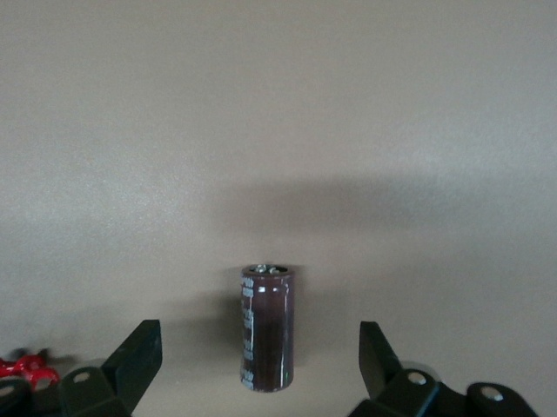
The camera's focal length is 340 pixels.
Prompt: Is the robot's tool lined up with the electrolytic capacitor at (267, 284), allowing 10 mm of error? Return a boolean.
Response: false

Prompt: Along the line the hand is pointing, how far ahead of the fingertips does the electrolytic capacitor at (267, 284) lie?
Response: roughly 9 mm

